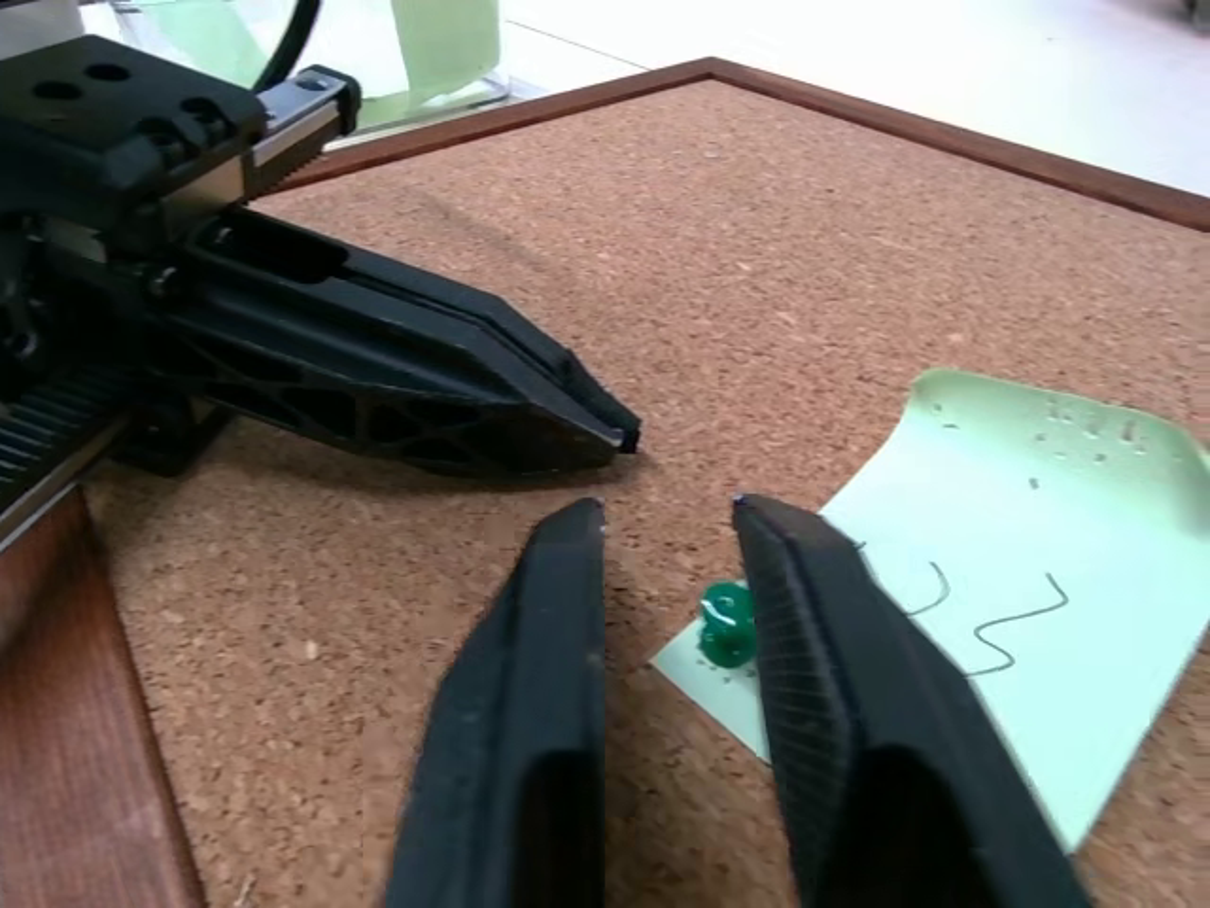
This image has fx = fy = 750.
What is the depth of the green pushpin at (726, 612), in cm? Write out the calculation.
Actual span ~ 1.2 cm
Edge pixels: (726, 581), (726, 668)
Span in the image = 668 - 581 = 87 px
Distance from the camera = focal length * actual span / span in the image = 750 * 1.2 / 87 = 10.3 cm
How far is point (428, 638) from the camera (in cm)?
10.5
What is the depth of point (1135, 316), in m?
0.162
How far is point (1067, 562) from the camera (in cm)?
11.1
